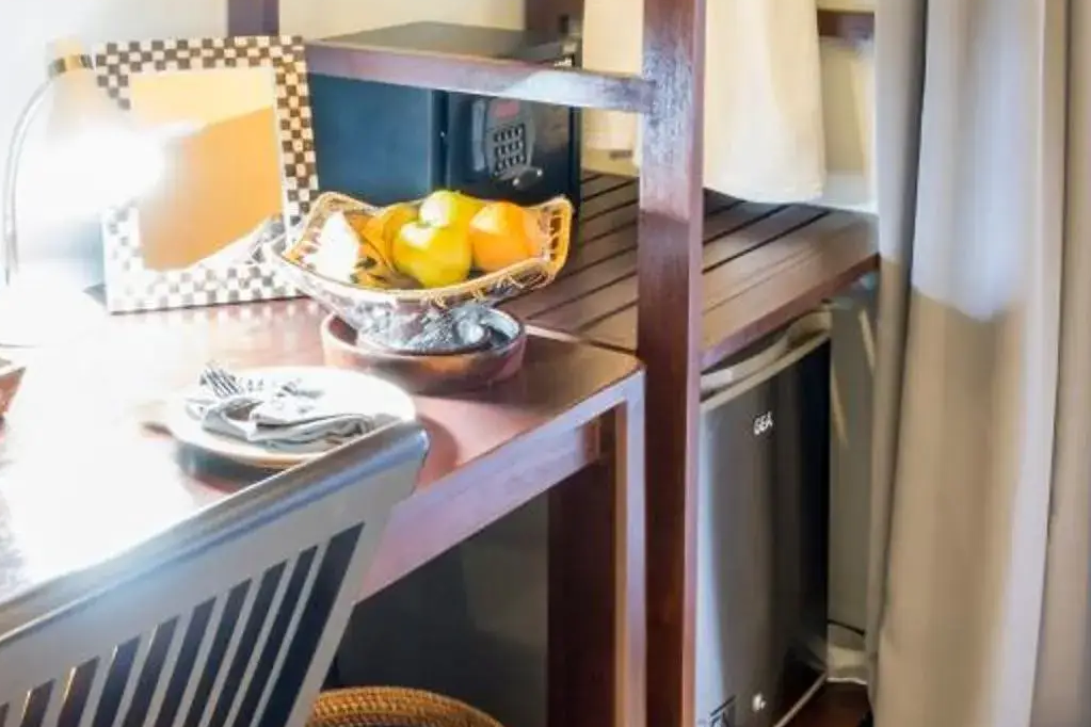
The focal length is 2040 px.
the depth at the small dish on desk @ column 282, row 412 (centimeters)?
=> From the viewpoint of this photo, the small dish on desk @ column 282, row 412 is 174.5 centimeters away.
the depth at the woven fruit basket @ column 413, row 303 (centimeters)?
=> From the viewpoint of this photo, the woven fruit basket @ column 413, row 303 is 193.7 centimeters away.
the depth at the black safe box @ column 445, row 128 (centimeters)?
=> From the viewpoint of this photo, the black safe box @ column 445, row 128 is 233.9 centimeters away.
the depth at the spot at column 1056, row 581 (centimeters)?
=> From the viewpoint of this photo, the spot at column 1056, row 581 is 243.9 centimeters away.
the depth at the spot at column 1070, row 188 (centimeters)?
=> From the viewpoint of this photo, the spot at column 1070, row 188 is 233.4 centimeters away.
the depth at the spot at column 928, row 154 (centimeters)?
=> From the viewpoint of this photo, the spot at column 928, row 154 is 235.9 centimeters away.
